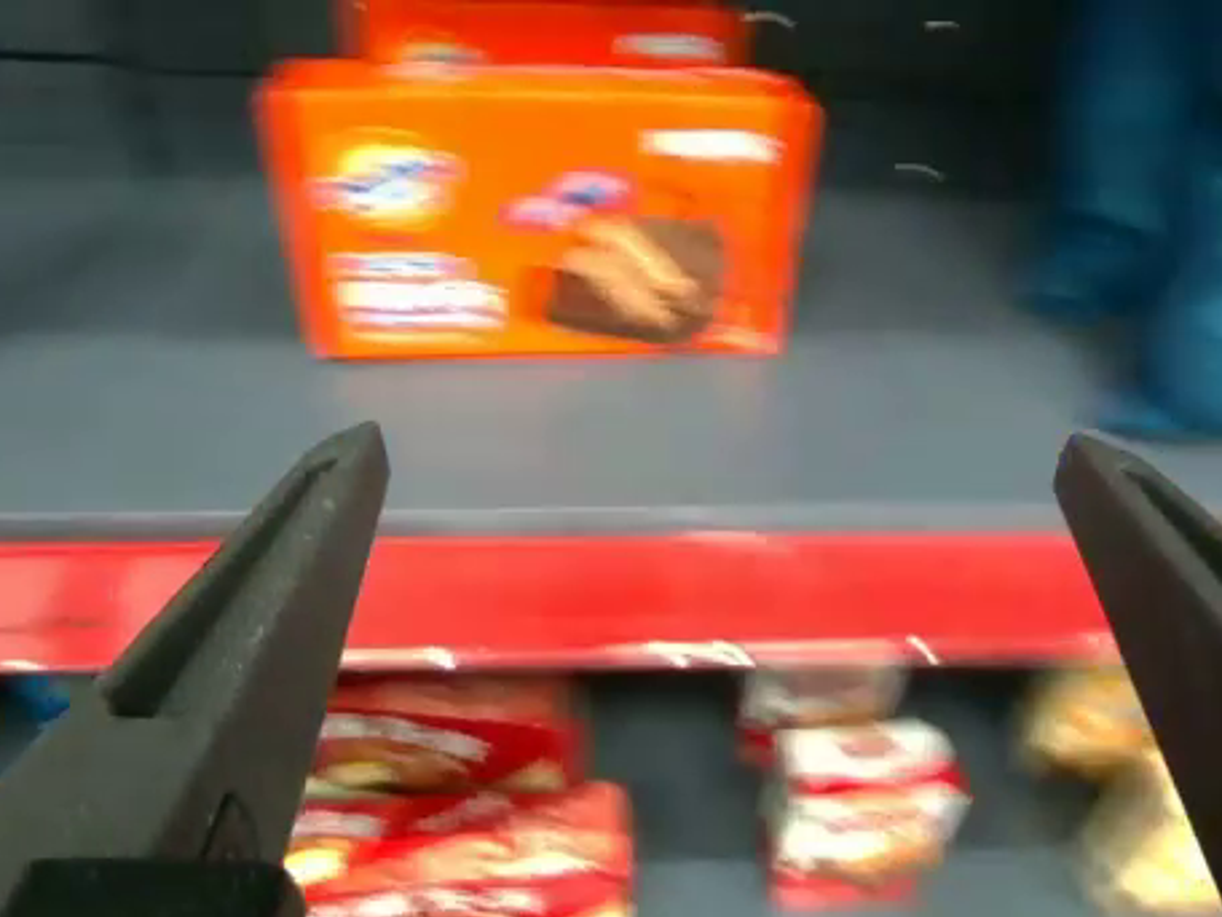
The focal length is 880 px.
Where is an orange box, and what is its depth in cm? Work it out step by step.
Pixel: (537, 210)
Endpoints: (539, 68), (539, 352)
Span in pixels = 352 - 68 = 284 px
Physical span ≈ 10.3 cm
Depth = focal length * physical span / span in pixels = 880 * 10.3 / 284 = 31.9 cm
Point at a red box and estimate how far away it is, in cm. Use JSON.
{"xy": [451, 733], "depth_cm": 56.4}
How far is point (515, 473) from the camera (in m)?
0.292
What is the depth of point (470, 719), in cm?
55.8
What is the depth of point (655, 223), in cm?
32.1
